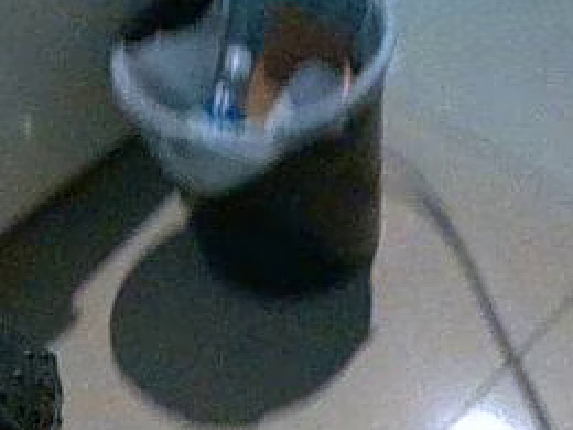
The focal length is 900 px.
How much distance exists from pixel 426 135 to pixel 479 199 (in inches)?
4.27

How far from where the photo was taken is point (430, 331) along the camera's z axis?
0.832m

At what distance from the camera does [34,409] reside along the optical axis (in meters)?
0.087

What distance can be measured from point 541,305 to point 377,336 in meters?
0.157

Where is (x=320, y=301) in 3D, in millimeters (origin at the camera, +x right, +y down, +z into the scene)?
(32, 86, 876)

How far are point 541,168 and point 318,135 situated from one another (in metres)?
0.326

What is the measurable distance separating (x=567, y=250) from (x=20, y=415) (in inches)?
32.80

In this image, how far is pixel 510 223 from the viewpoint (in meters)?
0.893

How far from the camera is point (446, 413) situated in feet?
2.557

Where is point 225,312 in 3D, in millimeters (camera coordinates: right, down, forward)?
(-63, 98, 886)

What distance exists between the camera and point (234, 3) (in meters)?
0.841

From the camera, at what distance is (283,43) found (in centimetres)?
84.6

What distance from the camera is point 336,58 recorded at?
818 millimetres

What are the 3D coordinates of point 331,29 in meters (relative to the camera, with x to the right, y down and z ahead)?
(0.040, -0.166, 0.819)

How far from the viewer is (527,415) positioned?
76.4 cm

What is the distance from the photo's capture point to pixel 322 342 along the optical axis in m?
0.846
